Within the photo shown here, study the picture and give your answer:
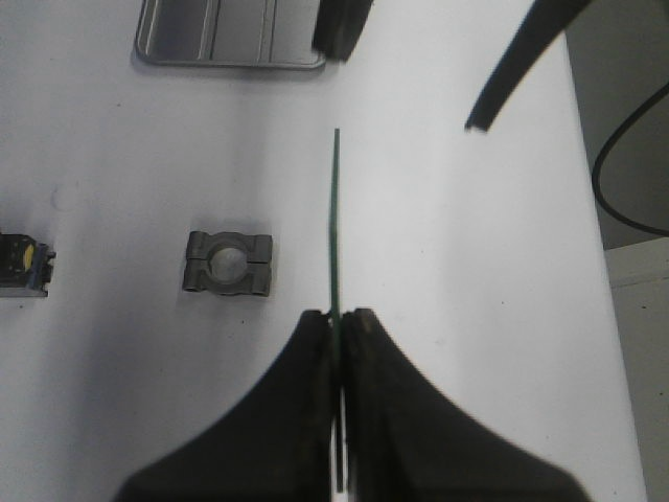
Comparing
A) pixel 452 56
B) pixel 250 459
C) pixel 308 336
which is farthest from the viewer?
pixel 452 56

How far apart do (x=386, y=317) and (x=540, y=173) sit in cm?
14.9

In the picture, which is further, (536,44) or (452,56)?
(452,56)

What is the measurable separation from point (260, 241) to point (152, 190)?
0.286 feet

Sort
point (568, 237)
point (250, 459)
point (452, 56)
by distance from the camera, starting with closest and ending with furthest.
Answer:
point (250, 459)
point (568, 237)
point (452, 56)

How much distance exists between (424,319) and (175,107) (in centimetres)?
23.1

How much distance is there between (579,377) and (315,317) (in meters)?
0.25

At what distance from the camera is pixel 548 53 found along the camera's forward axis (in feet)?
1.29

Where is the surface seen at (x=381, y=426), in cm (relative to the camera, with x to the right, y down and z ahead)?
(0.7, 2.9, 7.5)

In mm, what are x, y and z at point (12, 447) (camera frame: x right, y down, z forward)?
(-182, 123, 290)

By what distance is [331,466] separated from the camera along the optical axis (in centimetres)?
9.6

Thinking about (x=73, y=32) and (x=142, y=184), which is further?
(x=73, y=32)

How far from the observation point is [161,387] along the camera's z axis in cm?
30.2

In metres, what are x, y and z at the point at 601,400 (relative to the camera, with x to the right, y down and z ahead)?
(0.155, 0.100, 0.302)

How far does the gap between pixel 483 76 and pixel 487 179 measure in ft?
0.28

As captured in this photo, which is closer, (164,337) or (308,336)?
(308,336)

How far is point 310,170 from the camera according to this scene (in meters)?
0.36

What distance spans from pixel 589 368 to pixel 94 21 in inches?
16.77

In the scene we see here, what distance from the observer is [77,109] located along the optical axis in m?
0.37

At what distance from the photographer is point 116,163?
355 mm

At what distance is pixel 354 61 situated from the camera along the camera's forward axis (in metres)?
0.39

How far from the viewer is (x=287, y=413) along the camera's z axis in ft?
0.25

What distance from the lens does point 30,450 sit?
289 millimetres
